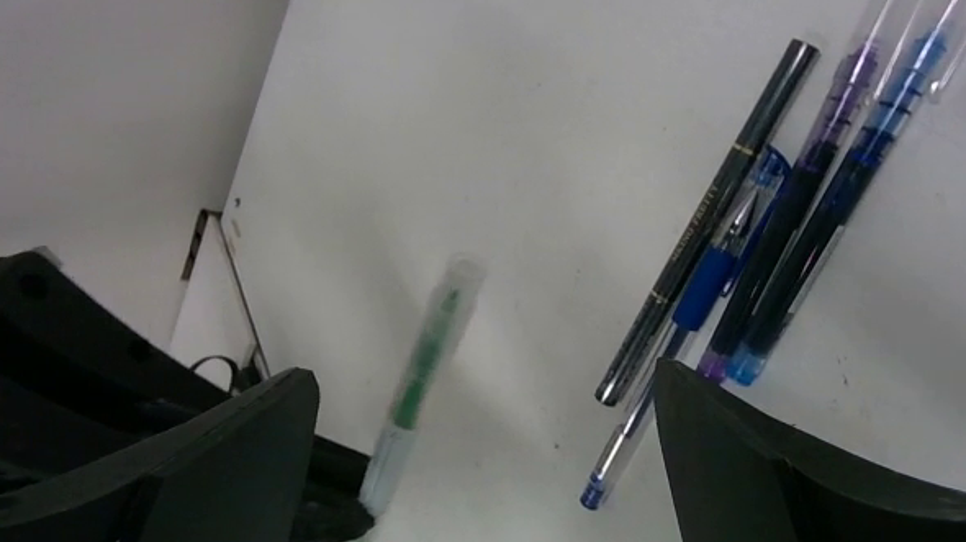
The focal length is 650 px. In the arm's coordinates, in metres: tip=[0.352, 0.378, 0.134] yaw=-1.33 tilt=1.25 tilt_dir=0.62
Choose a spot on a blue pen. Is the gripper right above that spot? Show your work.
Blue pen: pixel (757, 194)
Going straight down, the gripper lands at: (726, 392)
Gap right in the image ≈ 0.023 m
Gap up in the image ≈ 0.062 m
Image right, in the arm's axes = (cos(yaw), sin(yaw)) = (cos(-1.33), sin(-1.33)) = (0.238, -0.971)
Image up, in the arm's axes = (-sin(yaw), cos(yaw)) = (0.971, 0.238)
Move = gap right × image right + gap up × image up = 0.023 × (0.238, -0.971) + 0.062 × (0.971, 0.238) = (0.066, -0.008) m
Goal = tip + move = (0.352, 0.378) + (0.066, -0.008) = (0.418, 0.370) m
Length of the move = √(0.066² + (-0.008)²) = 0.066 m
Lined up (within 0.02 m)? 0.066 ≥ 0.02, so no
